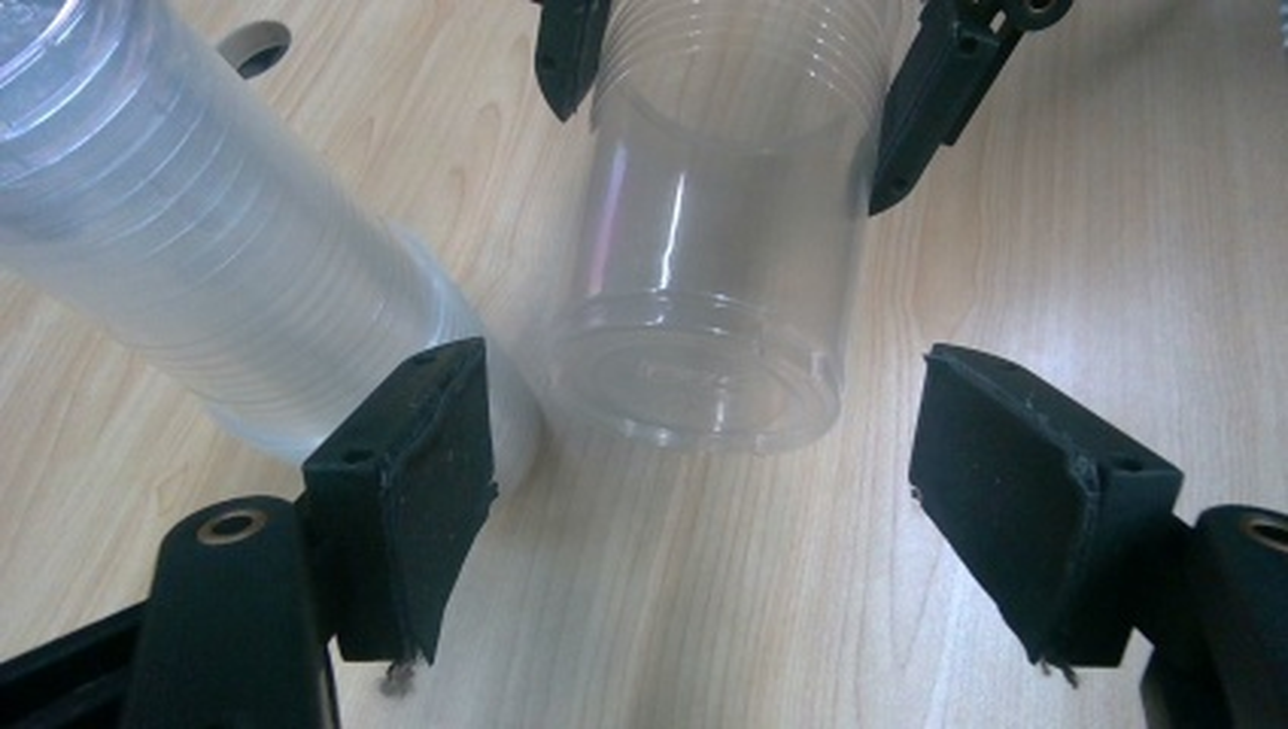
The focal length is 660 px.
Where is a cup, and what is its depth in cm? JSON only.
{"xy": [180, 223], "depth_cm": 11.1}
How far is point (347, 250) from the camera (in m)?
0.15
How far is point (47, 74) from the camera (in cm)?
9.0
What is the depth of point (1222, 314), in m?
0.23
